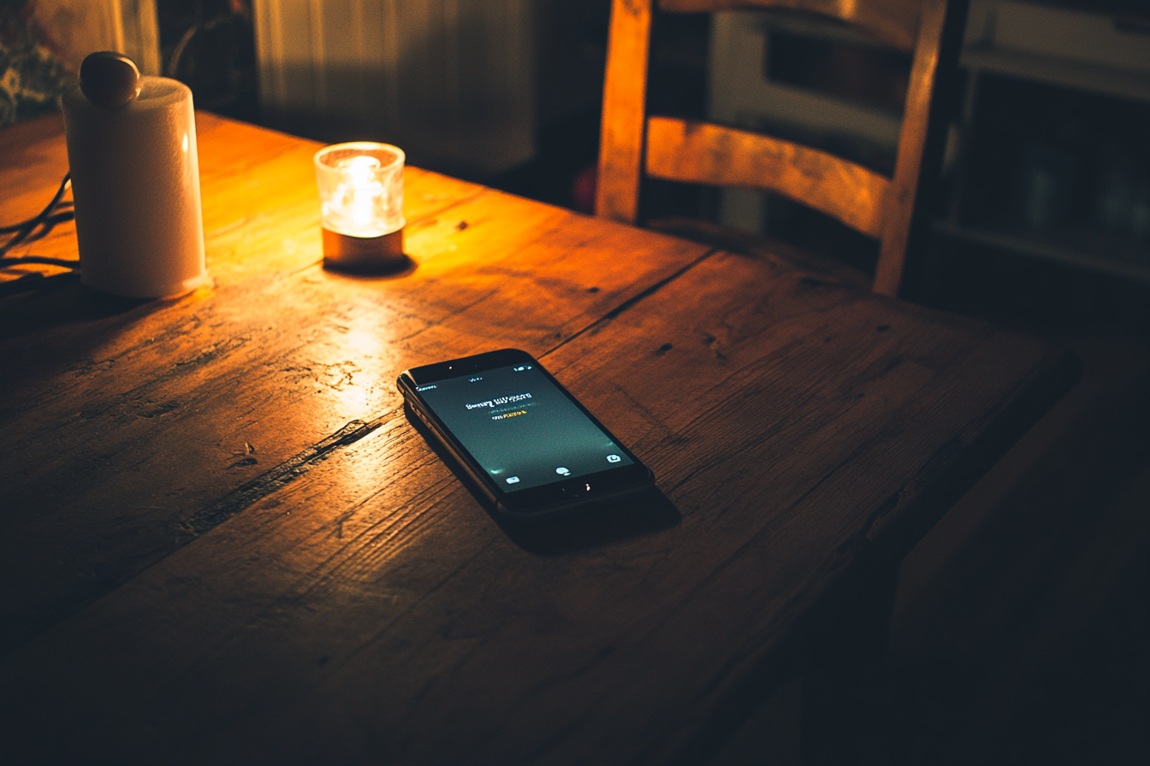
- How far off is the glass candle holder seen at (x=361, y=204) from whoever took this picture in inches? Round it. Digits only.
= 40
- How far off is the black smartphone seen at (x=522, y=433) from whoever took this picture in inches? Round it. Digits only.
= 32
- How far off is the spot at pixel (x=216, y=292) from whoever took this picture in inches? Round it. Digits only.
= 38
